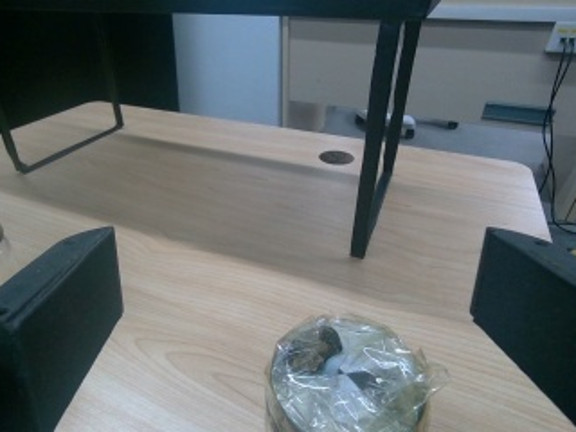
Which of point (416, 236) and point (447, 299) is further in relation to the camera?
point (416, 236)

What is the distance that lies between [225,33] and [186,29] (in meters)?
0.222

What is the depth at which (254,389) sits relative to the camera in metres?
0.300

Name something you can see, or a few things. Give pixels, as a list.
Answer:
- film-covered jar (348, 373)

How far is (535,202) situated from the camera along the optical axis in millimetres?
559

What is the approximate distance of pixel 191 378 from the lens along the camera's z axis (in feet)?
1.004

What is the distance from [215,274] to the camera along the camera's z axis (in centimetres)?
41.5

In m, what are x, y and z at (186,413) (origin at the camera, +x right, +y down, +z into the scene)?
(-0.074, 0.144, 0.280)

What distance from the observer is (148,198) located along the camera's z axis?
21.77 inches

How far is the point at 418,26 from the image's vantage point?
1.685 feet

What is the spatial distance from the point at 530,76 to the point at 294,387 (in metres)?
1.658

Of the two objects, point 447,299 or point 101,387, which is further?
point 447,299

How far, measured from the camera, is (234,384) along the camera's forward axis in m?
0.303

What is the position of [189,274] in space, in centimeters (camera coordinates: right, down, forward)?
(-10.5, 6.3, 41.4)

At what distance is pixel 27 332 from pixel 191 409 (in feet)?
0.842

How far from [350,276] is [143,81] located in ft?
5.246

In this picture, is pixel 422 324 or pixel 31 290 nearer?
pixel 31 290

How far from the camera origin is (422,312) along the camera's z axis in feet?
1.233
